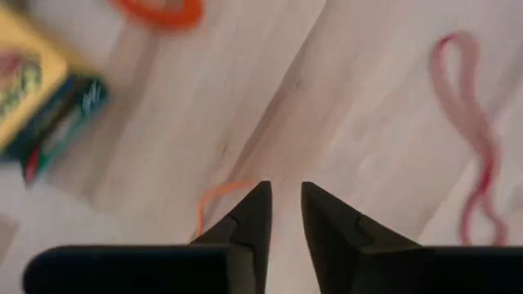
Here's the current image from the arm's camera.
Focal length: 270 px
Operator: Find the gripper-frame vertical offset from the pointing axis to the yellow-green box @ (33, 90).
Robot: up by 4.0 cm
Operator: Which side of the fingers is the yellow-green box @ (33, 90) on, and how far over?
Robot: left by 11.7 cm
